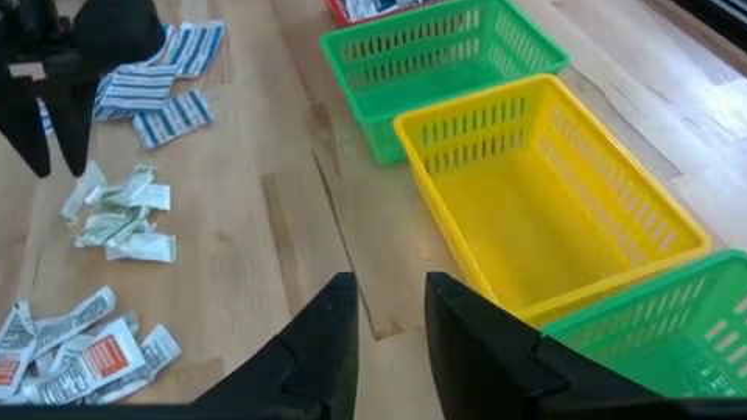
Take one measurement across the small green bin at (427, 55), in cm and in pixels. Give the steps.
Real size ≈ 15.0 cm
Opposite edges: (349, 103), (525, 16)
Size in pixels = √((525 - 349)² + (103 - 16)²) = 196 px
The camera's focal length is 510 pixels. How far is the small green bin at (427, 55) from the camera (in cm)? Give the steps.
Distance = focal length · real size / size in pixels = 510 · 15.0 / 196 = 39.0 cm
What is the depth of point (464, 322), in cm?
8.0
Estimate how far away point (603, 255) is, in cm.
30.2
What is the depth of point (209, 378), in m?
0.287
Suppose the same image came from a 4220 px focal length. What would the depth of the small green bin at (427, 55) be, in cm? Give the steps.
Distance = focal length · real size / size in pixels = 4220 · 15.0 / 196 = 323.0 cm
